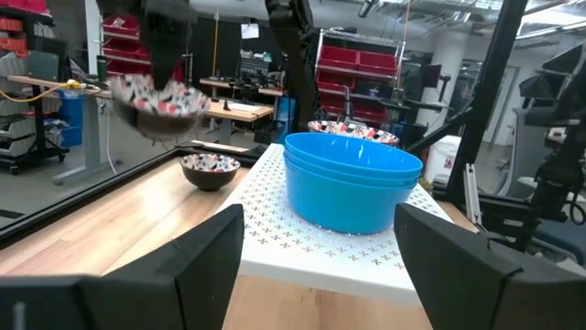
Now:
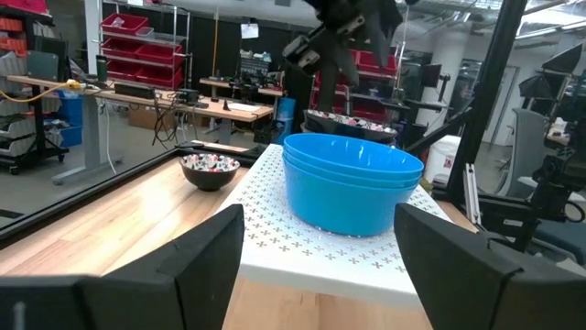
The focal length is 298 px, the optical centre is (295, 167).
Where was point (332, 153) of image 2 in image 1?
[333, 152]
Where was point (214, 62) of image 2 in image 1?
[214, 62]
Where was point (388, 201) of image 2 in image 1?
[388, 199]
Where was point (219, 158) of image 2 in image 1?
[219, 158]
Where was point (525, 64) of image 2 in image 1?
[525, 64]
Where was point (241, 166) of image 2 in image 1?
[241, 166]
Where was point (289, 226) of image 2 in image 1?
[290, 224]
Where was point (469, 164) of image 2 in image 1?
[469, 164]
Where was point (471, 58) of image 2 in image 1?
[471, 58]
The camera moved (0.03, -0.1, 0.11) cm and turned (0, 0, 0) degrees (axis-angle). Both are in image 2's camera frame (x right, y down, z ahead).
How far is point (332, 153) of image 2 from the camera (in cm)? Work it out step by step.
Match in image 1: (333, 152)
Lens distortion: small
Corrected for the turn = (333, 152) rotated by (0, 0, 0) degrees = (333, 152)
Parallax in x = 333 - 332 = 1 px, too small to triangulate
Estimated depth: about 31.3 cm
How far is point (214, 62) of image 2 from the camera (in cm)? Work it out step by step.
Match in image 1: (214, 62)
Lens distortion: small
Corrected for the turn = (214, 62) rotated by (0, 0, 0) degrees = (214, 62)
Parallax in x = 214 - 214 = 0 px, too small to triangulate
Estimated depth: about 422.4 cm
